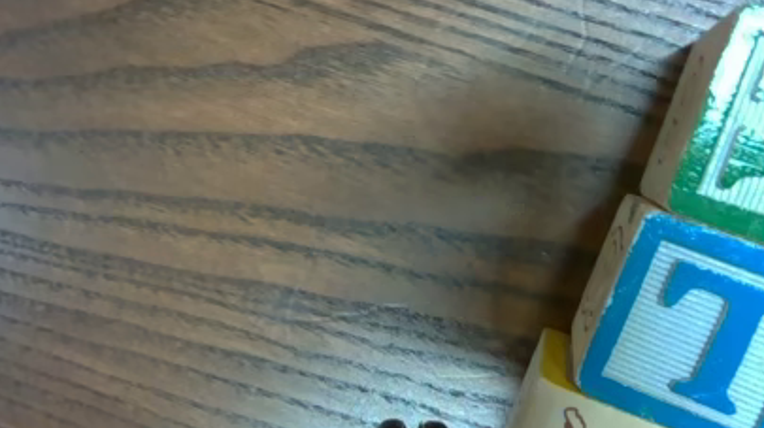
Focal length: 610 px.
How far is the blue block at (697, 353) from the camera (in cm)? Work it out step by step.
True span ~ 2.9 cm
Edges: (668, 427), (742, 242)
Span in the image = sqrt((742 - 668)**2 + (427 - 242)**2) = 199 px
Distance from the camera = focal length * true span / span in the image = 610 * 2.9 / 199 = 8.9 cm
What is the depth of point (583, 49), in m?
0.114
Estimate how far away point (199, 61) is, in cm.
13.3
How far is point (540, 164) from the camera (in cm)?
11.9
